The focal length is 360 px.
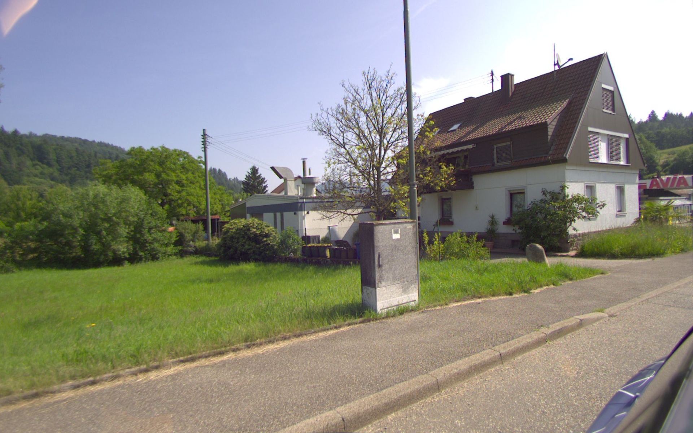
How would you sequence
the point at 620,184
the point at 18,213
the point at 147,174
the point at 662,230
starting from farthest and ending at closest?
the point at 18,213 → the point at 147,174 → the point at 620,184 → the point at 662,230

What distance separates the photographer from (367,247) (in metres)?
4.78

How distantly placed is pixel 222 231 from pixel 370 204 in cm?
1302

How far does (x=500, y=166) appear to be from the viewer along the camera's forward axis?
66.8 ft

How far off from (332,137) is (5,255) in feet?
84.5

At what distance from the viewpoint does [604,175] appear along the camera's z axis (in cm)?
1975

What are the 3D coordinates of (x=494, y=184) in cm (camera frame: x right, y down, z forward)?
(956, -165, 2247)

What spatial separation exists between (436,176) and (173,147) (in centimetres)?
4471

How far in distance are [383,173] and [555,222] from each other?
326 inches

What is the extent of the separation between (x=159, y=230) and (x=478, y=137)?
82.9 ft

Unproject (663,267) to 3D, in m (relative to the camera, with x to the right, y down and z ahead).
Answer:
(8.90, 1.48, 9.93)

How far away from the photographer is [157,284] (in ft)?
45.3

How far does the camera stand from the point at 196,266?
69.8 feet

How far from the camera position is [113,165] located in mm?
45776

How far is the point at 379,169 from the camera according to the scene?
17.1 metres

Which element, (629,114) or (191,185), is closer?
(629,114)

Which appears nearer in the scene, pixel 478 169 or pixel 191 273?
pixel 191 273

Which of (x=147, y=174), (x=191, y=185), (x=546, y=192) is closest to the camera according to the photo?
(x=546, y=192)

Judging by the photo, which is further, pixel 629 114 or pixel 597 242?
pixel 629 114

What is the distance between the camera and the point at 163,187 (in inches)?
1694

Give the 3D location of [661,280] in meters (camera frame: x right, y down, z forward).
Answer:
(7.06, 1.44, 7.92)

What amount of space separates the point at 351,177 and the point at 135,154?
37.6 m

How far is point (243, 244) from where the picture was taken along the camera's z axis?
22.3m
